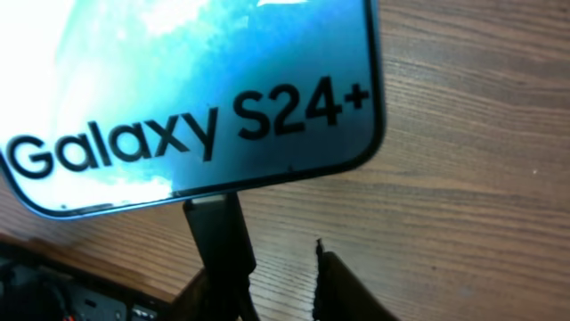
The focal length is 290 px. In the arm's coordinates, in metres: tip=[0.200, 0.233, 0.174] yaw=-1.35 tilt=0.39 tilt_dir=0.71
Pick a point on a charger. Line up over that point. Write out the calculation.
Charger: at (218, 235)
Where the gripper would land: (319, 179)
Error right in the picture ≈ -0.008 m
Error up in the picture ≈ 0.021 m, after correcting for the viewing angle (in raw pixels, the point is below the landing spot)
Picture right, in the arm's axes = (cos(yaw), sin(yaw)) = (cos(-1.35), sin(-1.35)) = (0.219, -0.976)
Picture up, in the arm's axes = (-sin(yaw), cos(yaw)) = (0.976, 0.219)
Move = error right × picture right + error up × picture up = -0.008 × (0.219, -0.976) + 0.021 × (0.976, 0.219) = (0.019, 0.012) m
New position = tip + move = (0.200, 0.233) + (0.019, 0.012) = (0.219, 0.245) m
Distance to move = √(0.019² + 0.012²) = 0.022 m
Lined up to begin with (within 0.02 m)? 0.022 ≥ 0.02, so no
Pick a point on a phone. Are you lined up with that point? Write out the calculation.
Phone: at (197, 99)
Where the gripper would land: (319, 179)
Error right in the picture ≈ -0.006 m
Error up in the picture ≈ 0.048 m
Picture right, in the arm's axes = (cos(yaw), sin(yaw)) = (cos(-1.35), sin(-1.35)) = (0.219, -0.976)
Picture up, in the arm's axes = (-sin(yaw), cos(yaw)) = (0.976, 0.219)
Move = error right × picture right + error up × picture up = -0.006 × (0.219, -0.976) + 0.048 × (0.976, 0.219) = (0.046, 0.016) m
New position = tip + move = (0.200, 0.233) + (0.046, 0.016) = (0.246, 0.249) m
Distance to move = √(0.046² + 0.016²) = 0.049 m
Lined up (within 0.02 m)? 0.049 ≥ 0.02, so no
